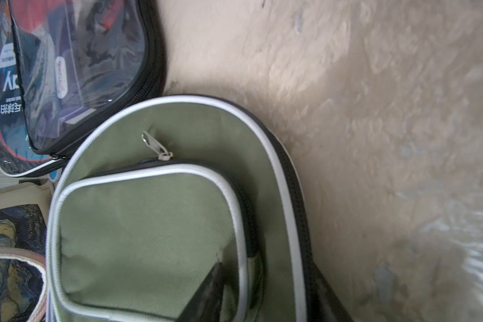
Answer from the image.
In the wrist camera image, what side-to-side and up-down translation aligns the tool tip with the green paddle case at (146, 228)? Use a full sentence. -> To point right at the green paddle case at (146, 228), I need to shift 6.4 cm to the left and 1.3 cm up.
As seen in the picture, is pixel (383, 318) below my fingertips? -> Yes.
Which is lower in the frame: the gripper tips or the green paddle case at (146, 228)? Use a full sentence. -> The gripper tips are lower in the frame.
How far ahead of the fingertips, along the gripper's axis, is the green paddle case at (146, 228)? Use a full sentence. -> To be level with the green paddle case at (146, 228), the gripper must still advance 1.7 cm.
